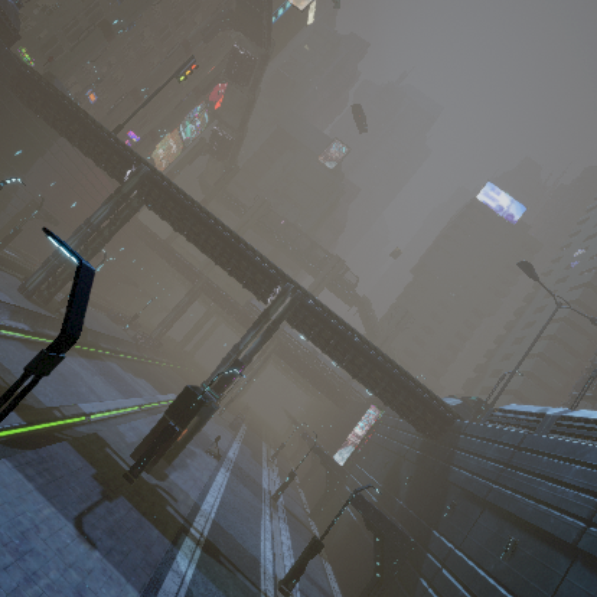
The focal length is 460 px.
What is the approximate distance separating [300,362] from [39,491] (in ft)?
174

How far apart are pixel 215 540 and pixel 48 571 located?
10222 millimetres

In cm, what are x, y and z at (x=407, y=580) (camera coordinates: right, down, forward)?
(479, 1261, 2229)

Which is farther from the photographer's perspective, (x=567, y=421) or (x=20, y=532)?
(x=567, y=421)

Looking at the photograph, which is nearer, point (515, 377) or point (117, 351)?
point (117, 351)

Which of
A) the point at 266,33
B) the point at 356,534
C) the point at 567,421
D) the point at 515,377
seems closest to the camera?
the point at 567,421

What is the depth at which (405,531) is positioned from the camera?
25.7 metres

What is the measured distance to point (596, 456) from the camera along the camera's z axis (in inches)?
683

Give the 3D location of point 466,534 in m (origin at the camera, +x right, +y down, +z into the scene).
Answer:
(7.11, 10.02, 21.23)

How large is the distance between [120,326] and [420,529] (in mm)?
41816

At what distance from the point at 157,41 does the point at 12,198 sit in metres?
32.3

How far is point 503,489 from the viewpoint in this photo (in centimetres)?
2080

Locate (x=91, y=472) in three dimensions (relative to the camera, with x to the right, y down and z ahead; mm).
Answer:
(-7009, 5771, 15565)

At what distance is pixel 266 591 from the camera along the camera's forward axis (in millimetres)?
18721

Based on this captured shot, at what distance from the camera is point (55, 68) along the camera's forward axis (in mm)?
40020

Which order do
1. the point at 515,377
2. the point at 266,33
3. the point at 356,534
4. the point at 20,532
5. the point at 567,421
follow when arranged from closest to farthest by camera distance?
the point at 20,532 → the point at 567,421 → the point at 356,534 → the point at 266,33 → the point at 515,377

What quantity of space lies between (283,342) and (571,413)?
45366mm

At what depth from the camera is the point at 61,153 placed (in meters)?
41.9

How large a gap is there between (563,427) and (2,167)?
43.3 m

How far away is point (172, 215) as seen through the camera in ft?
101

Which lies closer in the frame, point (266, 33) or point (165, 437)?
point (165, 437)

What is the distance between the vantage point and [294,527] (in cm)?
3307

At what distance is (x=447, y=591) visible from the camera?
759 inches
